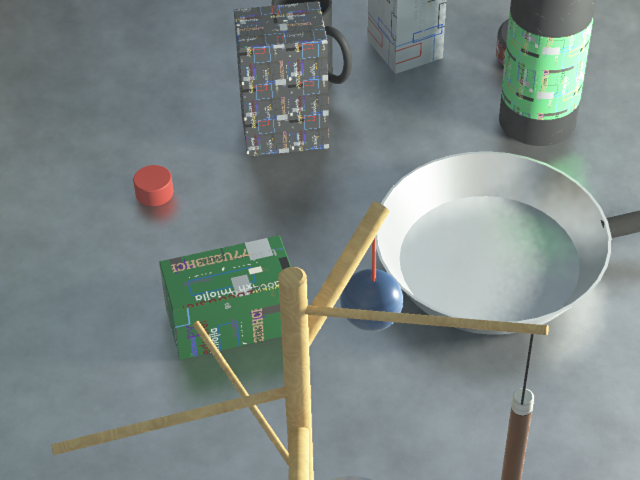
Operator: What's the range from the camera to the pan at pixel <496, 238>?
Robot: About 4.9 feet
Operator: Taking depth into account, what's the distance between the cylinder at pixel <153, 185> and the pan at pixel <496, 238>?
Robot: About 1.2 feet
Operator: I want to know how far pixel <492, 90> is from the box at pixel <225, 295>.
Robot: About 1.6 feet
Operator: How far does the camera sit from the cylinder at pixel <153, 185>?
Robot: About 5.0 feet
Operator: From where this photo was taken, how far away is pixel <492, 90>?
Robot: About 5.4 feet
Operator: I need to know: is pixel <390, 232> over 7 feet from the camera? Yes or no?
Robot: No
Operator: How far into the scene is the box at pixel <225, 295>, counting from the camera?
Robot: About 4.4 feet
